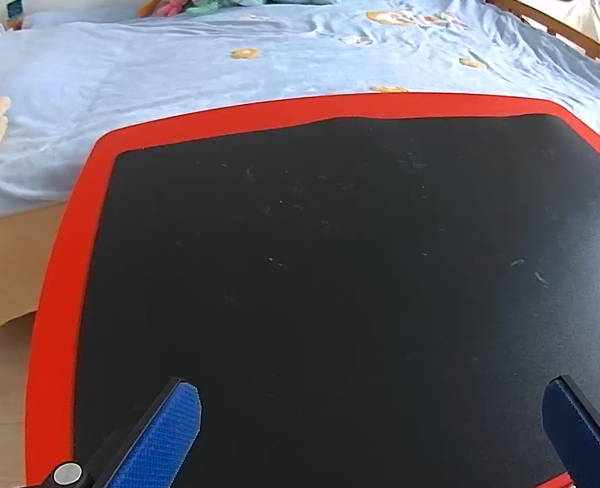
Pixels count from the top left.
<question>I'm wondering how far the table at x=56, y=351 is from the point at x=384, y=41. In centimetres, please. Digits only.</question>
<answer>97.2</answer>
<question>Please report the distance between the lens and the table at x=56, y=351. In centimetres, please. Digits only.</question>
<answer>28.6</answer>
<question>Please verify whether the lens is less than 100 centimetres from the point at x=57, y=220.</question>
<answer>yes</answer>
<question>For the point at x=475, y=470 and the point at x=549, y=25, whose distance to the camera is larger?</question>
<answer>point at x=549, y=25</answer>
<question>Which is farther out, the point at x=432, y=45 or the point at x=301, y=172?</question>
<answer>point at x=432, y=45</answer>
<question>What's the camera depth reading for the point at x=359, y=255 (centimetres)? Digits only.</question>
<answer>34.8</answer>
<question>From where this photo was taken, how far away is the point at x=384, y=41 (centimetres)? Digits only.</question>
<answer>95.1</answer>
